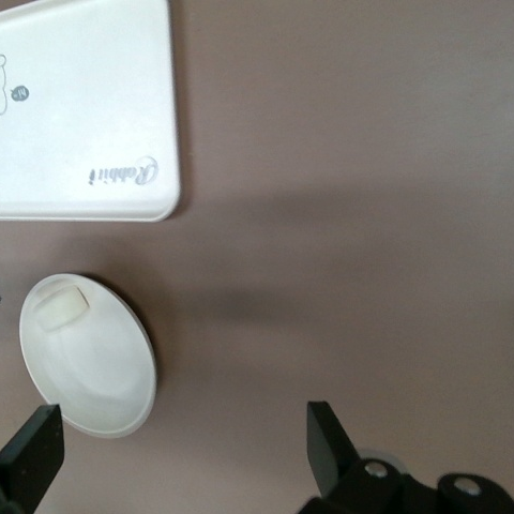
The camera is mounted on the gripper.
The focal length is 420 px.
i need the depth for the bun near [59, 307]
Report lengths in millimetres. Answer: Around 481 millimetres
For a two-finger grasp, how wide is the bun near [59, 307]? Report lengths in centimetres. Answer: Around 3.9 centimetres
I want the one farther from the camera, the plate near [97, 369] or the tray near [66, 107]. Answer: The plate
